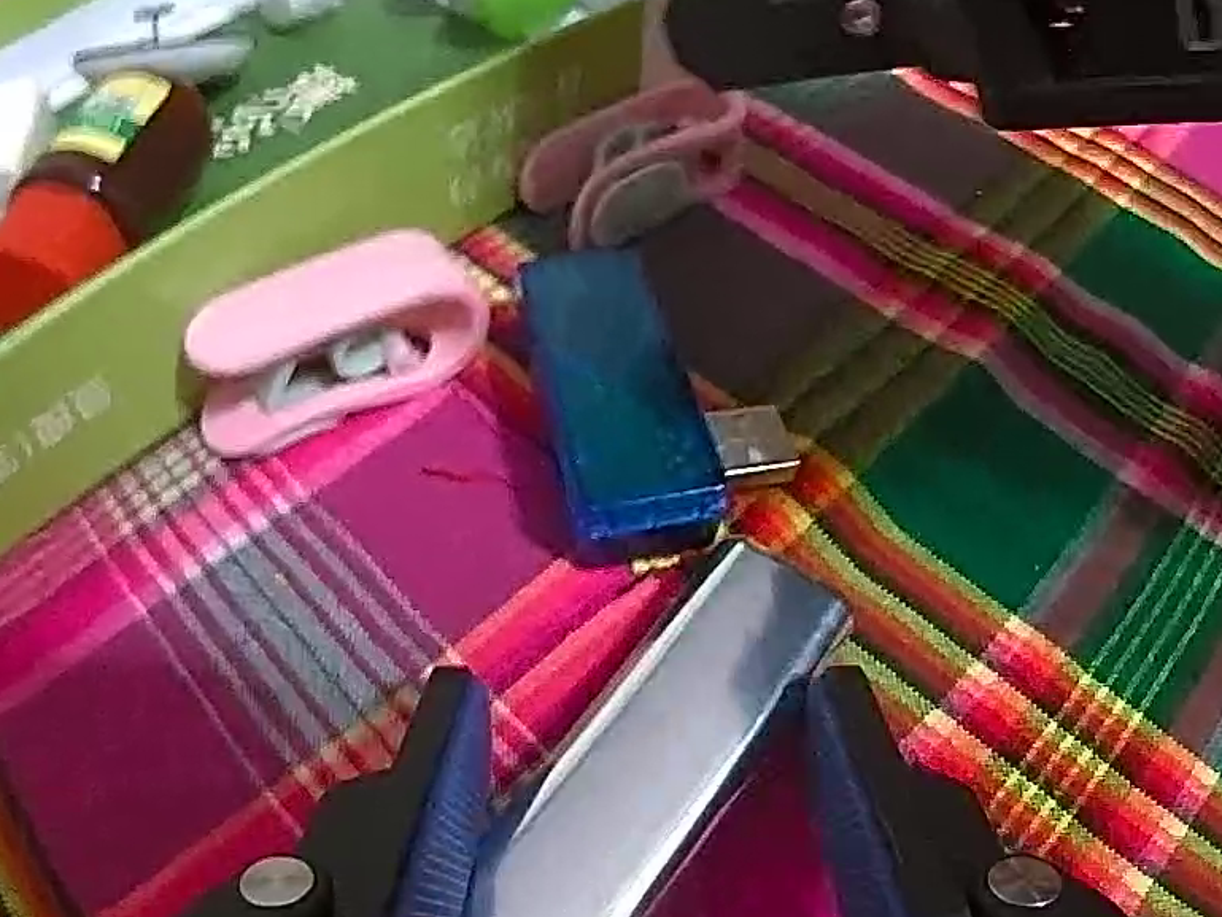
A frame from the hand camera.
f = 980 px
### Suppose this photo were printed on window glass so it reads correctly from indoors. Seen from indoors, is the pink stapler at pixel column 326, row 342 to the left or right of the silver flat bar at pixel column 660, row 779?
Left

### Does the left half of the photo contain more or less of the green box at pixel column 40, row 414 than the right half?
More

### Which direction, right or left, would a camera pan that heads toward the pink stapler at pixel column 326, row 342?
Left

